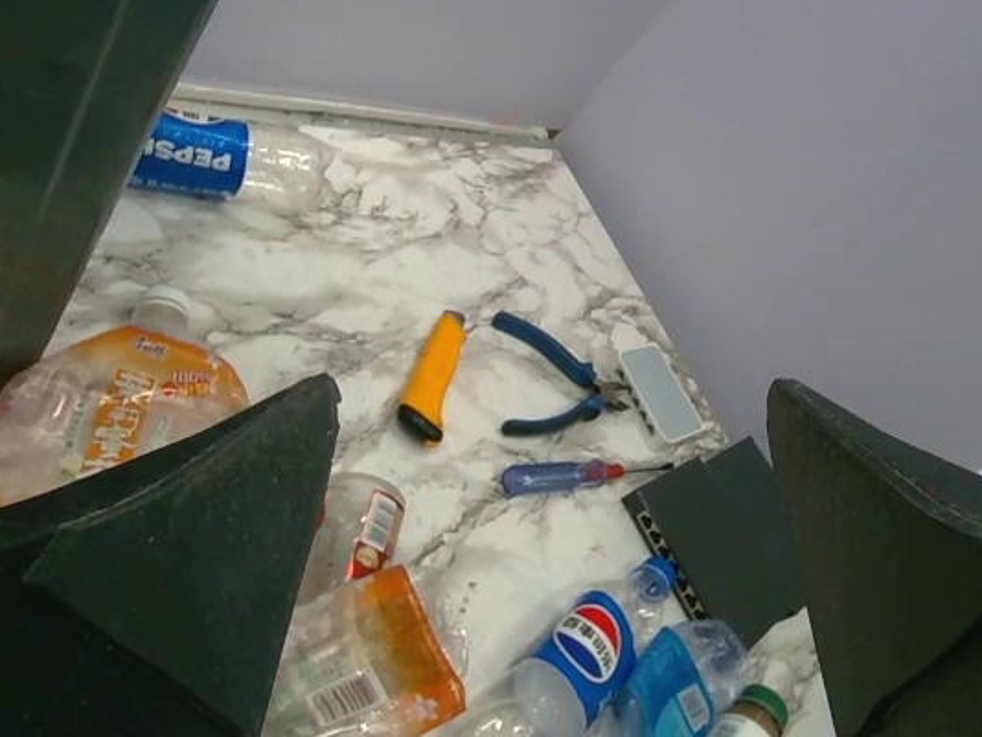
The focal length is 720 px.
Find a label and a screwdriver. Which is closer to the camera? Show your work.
Label: at (195, 153), depth ≈ 49.9 cm
Screwdriver: at (554, 475), depth ≈ 58.2 cm
Comparison: 49.9 < 58.2
Closer to the camera: label
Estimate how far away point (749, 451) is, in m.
0.748
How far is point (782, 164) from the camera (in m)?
0.762
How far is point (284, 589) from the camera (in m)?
0.123
